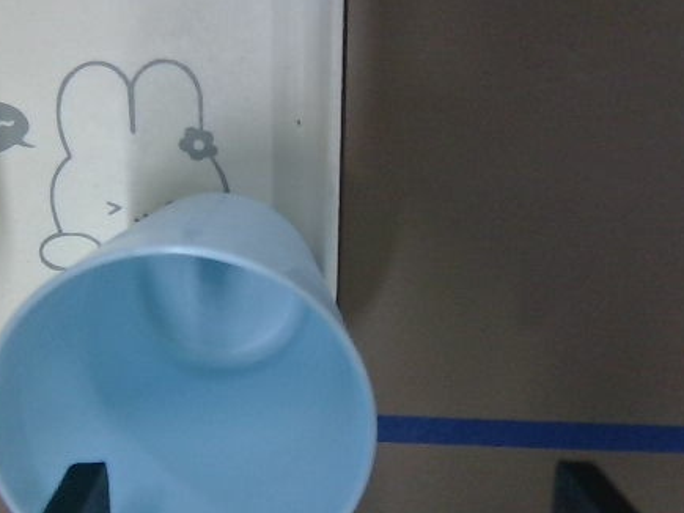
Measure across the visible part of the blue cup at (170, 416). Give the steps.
Physical span ≈ 7.6 cm
Edges: (5, 500), (345, 329)
Span in pixels = √((345 − 5)² + (500 − 329)²) = 381 px
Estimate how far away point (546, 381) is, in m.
0.230
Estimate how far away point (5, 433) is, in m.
0.145
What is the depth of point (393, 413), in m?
0.234
